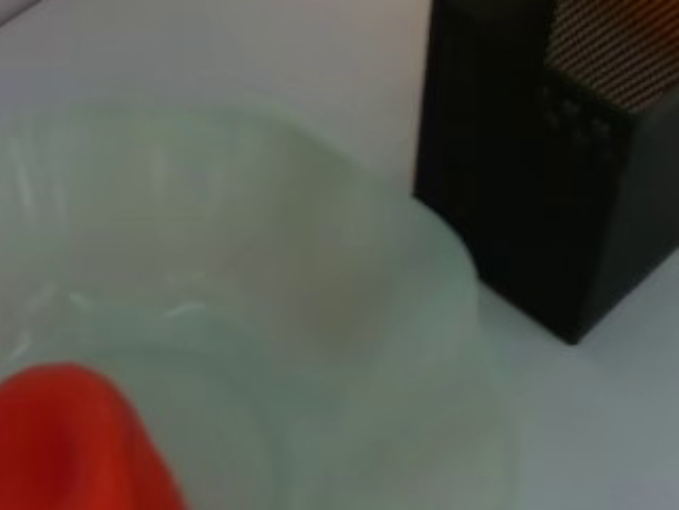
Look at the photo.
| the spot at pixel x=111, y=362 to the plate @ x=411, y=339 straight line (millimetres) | 101 |
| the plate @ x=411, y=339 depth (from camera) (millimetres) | 382 |
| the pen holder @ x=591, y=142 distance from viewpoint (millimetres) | 355 |
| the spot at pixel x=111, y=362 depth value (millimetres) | 415 |
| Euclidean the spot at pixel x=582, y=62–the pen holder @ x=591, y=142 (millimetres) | 95 |
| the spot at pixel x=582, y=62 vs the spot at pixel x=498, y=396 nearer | spot at pixel x=498, y=396 |
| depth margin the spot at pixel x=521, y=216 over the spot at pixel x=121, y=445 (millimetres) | 73 |
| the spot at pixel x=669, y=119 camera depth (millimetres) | 354 |
